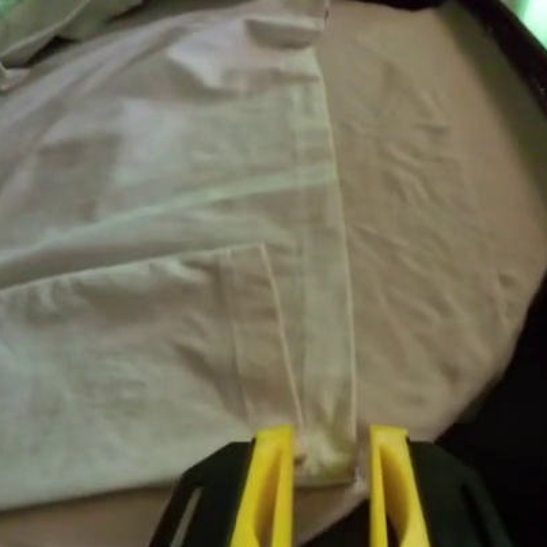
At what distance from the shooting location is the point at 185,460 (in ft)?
0.542

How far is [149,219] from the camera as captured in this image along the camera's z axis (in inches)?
9.69

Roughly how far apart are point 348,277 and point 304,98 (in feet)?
0.544

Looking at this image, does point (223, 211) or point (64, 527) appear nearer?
point (64, 527)

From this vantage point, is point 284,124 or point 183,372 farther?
point 284,124

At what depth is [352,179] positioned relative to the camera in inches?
9.78

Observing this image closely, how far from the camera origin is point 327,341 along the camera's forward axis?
0.191m

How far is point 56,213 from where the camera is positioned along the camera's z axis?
27.0 centimetres

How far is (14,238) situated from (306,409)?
252mm

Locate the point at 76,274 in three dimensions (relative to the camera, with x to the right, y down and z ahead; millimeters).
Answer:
(-123, -7, 236)

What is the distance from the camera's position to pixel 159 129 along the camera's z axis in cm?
29.4

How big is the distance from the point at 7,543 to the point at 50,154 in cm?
29.3

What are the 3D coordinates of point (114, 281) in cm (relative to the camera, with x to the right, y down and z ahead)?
(-9.3, 0.0, 22.6)

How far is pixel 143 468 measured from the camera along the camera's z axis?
16.6 cm

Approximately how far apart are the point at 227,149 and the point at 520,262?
0.201 m

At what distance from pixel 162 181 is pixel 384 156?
5.69 inches

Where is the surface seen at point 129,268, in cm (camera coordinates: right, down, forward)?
(-8.5, -0.7, 22.9)

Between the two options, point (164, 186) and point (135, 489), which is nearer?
point (135, 489)

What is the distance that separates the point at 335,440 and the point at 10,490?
187 mm

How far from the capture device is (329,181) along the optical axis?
249 mm

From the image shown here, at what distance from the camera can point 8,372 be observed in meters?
0.212
